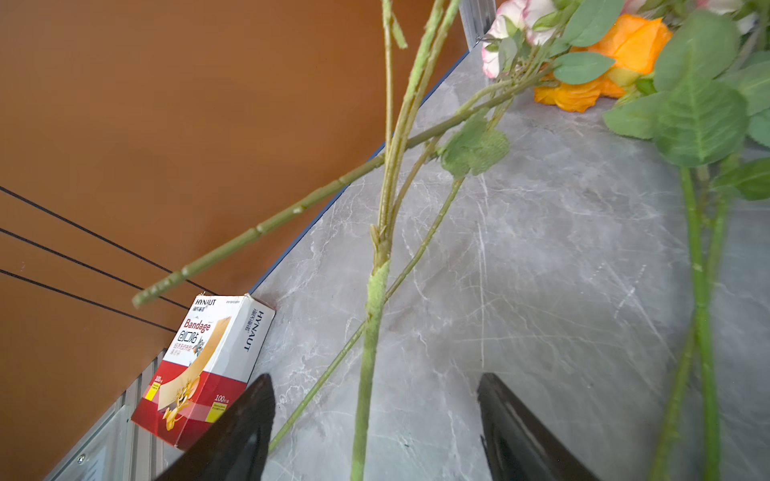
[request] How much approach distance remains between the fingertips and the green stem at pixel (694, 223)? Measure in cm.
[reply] around 10 cm
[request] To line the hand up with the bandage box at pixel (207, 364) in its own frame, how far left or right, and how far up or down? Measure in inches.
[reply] left 7 in, then down 6 in
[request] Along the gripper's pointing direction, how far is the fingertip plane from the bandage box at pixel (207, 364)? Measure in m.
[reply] around 0.13 m
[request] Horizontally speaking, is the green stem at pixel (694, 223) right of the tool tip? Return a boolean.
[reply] true
